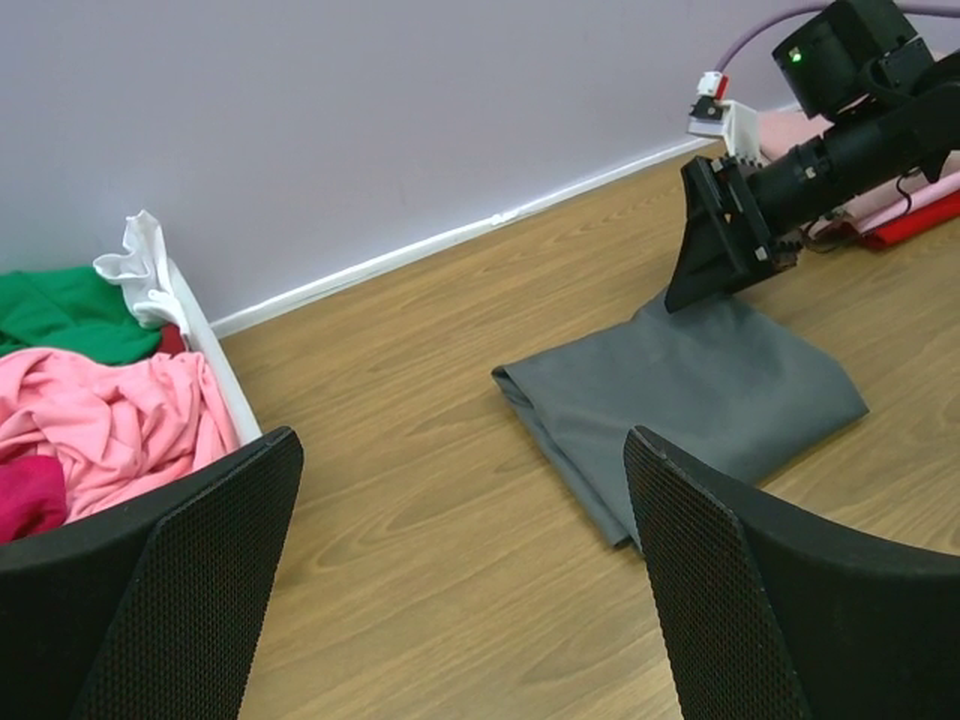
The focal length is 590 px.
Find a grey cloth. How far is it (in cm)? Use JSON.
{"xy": [722, 381], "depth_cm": 47.7}
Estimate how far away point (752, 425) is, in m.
0.445
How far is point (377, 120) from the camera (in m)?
0.598
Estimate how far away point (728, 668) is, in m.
0.088
